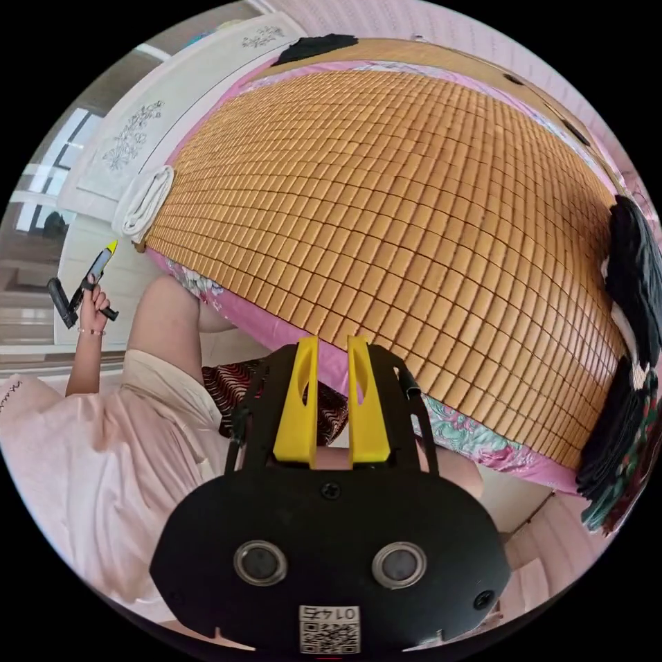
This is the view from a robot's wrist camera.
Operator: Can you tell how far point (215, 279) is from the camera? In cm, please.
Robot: 36.0cm.
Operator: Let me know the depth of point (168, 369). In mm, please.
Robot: 295mm.
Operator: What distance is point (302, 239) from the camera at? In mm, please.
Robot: 297mm.
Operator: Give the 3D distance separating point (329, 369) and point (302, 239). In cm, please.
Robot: 21.2cm.
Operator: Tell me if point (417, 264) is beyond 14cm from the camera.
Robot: Yep.
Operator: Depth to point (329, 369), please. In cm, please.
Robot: 29.5cm.
